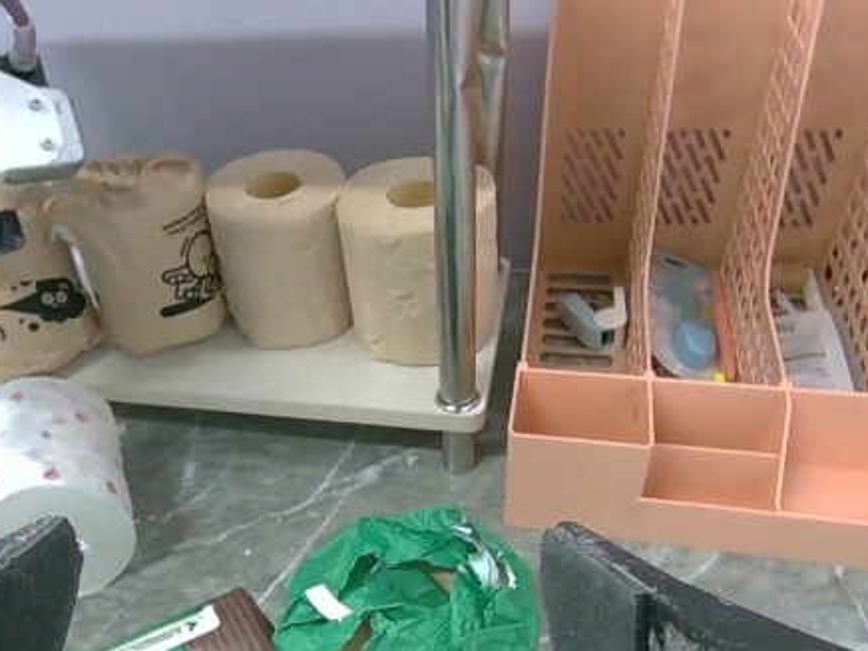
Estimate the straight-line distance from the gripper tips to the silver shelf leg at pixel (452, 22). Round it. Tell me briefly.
The fingertips are 31 cm from the silver shelf leg at pixel (452, 22).
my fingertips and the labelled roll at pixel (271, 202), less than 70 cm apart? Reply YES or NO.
YES
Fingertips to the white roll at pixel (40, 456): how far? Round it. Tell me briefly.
roughly 38 cm
